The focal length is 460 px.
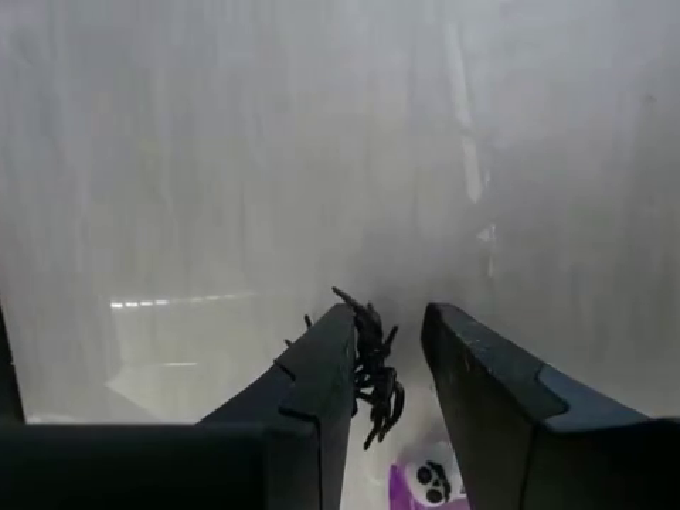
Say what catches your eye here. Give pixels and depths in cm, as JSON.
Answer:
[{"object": "black spider", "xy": [373, 371], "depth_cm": 10.3}]

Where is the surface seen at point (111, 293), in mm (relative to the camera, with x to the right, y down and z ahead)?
(-70, 12, 144)

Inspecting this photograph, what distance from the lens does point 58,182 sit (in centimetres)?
15.0

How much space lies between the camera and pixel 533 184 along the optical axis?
0.290 ft

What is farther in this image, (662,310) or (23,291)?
(23,291)

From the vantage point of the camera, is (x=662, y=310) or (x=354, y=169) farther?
(x=354, y=169)

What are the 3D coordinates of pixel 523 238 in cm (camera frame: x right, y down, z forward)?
(3.6, -0.3, 9.0)

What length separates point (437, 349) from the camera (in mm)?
99

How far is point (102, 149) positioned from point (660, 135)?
0.466ft

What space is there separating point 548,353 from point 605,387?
1.2cm

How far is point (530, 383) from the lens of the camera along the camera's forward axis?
6.8cm

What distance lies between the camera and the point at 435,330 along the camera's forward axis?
9.9 centimetres

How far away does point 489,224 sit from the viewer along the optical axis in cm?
9.2

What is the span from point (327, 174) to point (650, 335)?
7.3 cm

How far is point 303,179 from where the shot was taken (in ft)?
0.362

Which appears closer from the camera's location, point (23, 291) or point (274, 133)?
point (274, 133)

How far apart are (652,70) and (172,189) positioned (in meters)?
0.115

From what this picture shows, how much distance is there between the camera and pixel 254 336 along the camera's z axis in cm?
12.1
